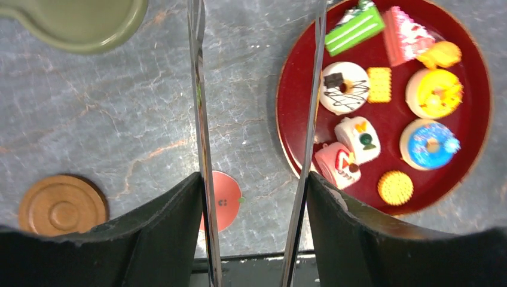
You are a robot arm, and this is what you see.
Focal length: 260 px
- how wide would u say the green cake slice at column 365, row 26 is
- Looks like 0.030 metres.
